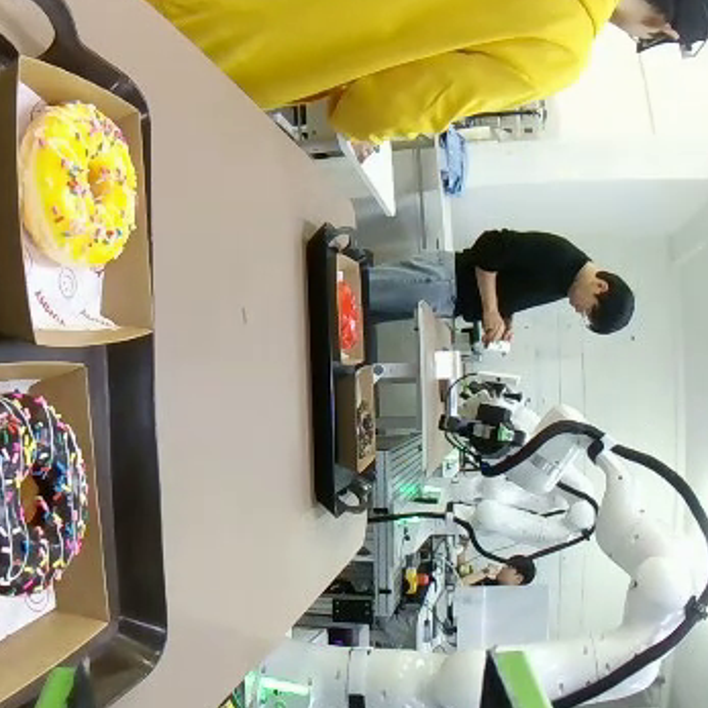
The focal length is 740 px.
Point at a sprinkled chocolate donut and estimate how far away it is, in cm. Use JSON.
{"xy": [7, 441], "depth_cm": 30.3}
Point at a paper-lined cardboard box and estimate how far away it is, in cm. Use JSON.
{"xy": [21, 635], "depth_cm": 35.1}
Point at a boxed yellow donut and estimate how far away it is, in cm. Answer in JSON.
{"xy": [66, 254], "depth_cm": 36.7}
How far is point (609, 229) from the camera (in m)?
4.489
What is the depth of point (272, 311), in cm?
79.4
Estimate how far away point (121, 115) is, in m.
0.415
